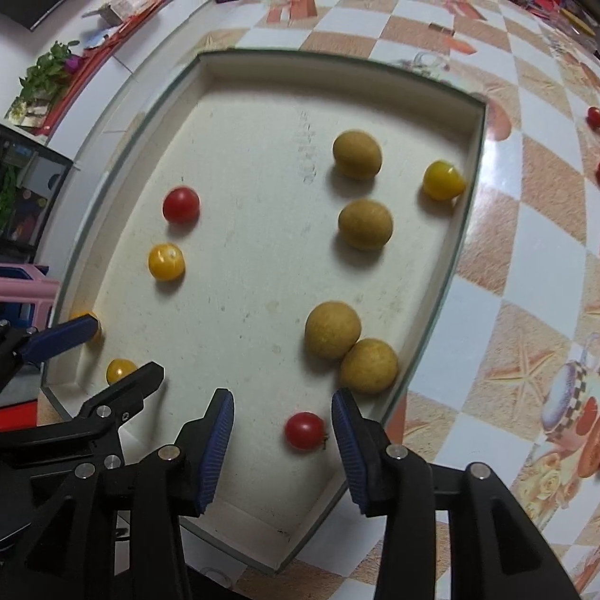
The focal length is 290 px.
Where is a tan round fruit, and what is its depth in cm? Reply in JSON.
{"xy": [331, 328], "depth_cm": 12.5}
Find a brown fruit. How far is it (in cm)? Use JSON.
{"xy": [365, 223], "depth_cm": 12.5}
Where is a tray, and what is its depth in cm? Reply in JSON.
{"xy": [247, 125], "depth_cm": 16.6}
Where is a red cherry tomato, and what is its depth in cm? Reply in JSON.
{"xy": [181, 202], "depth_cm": 15.4}
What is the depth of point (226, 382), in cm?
16.0
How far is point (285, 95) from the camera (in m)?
0.160
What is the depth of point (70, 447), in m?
0.088
